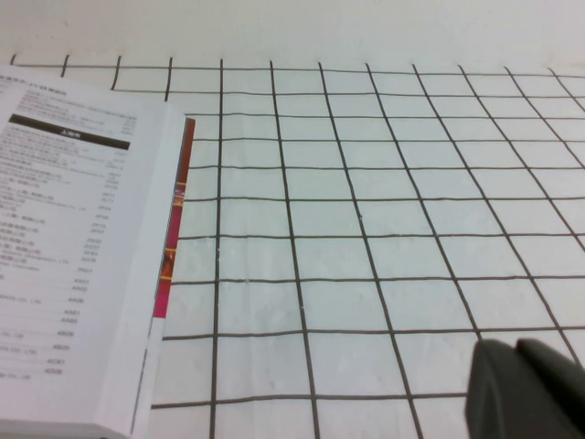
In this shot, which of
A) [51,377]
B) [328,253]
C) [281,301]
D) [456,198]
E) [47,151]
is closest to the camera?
[51,377]

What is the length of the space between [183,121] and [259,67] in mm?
133

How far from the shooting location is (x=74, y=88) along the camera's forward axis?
456 mm

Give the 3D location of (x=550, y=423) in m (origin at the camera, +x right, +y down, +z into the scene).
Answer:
(0.038, 0.028, 0.083)

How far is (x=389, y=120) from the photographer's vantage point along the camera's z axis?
49.1cm

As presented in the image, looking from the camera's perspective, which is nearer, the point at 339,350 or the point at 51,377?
the point at 51,377

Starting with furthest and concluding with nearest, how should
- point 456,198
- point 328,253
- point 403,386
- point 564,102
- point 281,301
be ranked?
point 564,102
point 456,198
point 328,253
point 281,301
point 403,386

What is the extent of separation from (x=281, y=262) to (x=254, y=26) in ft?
0.958

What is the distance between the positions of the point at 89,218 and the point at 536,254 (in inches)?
11.43

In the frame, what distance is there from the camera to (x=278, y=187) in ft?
1.329

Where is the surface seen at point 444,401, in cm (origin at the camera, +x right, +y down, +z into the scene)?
(7.8, 8.6, 28.2)

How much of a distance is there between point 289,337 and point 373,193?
0.150 meters

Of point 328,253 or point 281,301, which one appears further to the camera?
point 328,253

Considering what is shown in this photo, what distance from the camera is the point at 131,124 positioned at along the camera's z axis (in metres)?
0.435

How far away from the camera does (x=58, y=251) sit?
325mm

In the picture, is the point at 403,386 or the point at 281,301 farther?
the point at 281,301

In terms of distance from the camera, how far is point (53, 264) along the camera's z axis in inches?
12.49

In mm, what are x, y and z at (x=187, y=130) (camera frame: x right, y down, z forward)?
(-84, -83, 455)

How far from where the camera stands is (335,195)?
40.3 centimetres

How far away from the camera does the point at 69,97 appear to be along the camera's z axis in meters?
0.447

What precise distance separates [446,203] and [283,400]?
0.205m

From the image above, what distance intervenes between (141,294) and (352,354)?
0.395 feet

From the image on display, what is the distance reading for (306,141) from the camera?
455 mm
